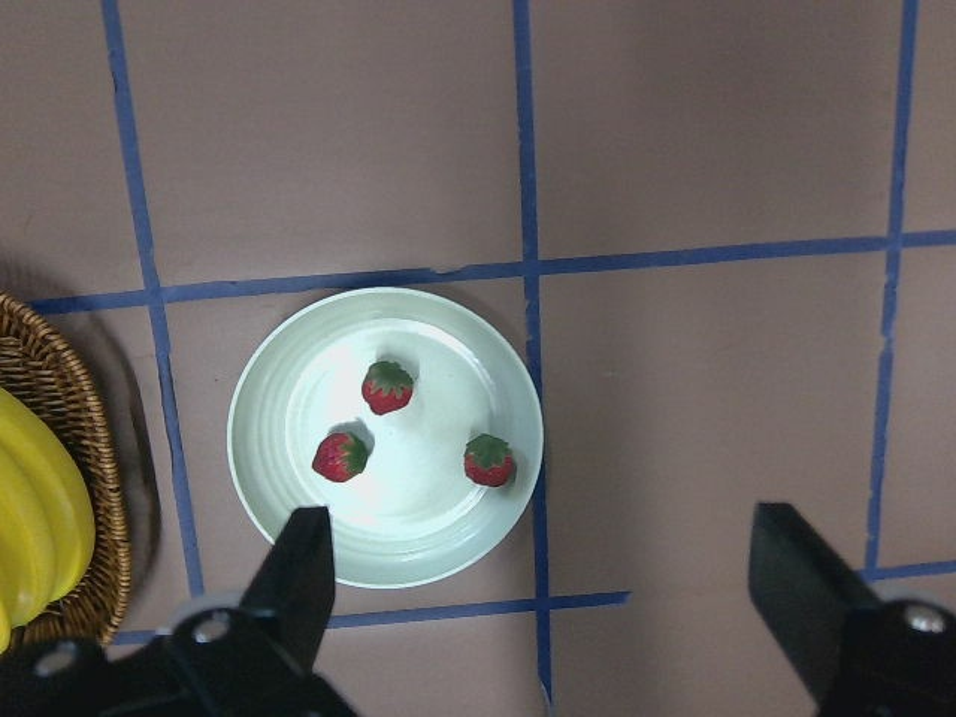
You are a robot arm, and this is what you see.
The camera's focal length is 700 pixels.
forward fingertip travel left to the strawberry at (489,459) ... 27 centimetres
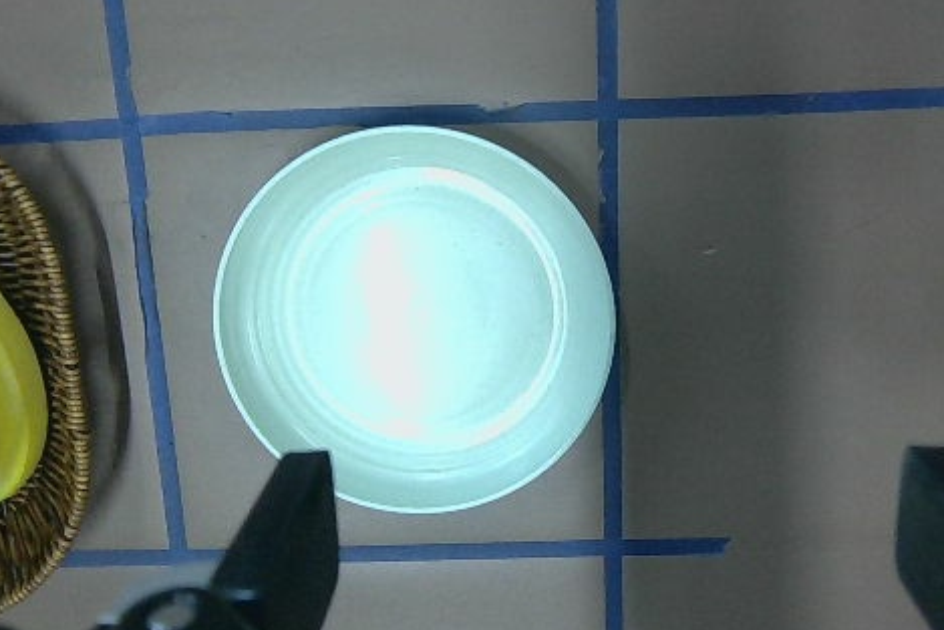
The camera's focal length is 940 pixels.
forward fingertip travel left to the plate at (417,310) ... 32 centimetres
